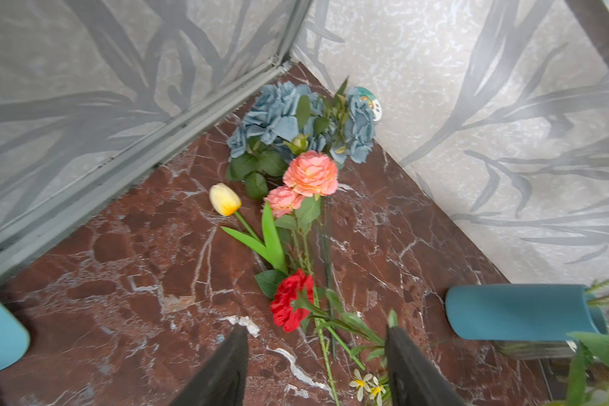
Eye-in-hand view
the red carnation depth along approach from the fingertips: 137 millimetres.
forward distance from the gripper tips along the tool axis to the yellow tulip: 232 millimetres.
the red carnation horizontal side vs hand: Left.
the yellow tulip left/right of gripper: Left.
